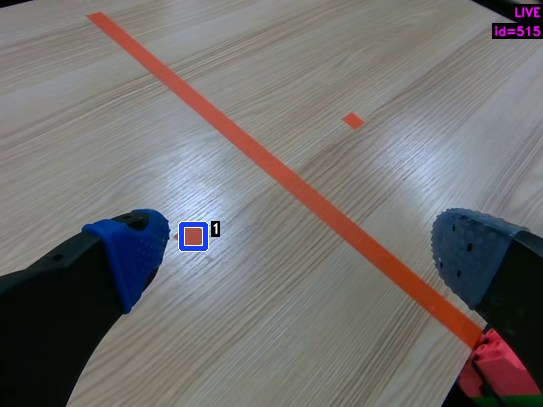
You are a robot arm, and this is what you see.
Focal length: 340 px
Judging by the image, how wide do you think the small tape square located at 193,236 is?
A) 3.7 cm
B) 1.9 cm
B

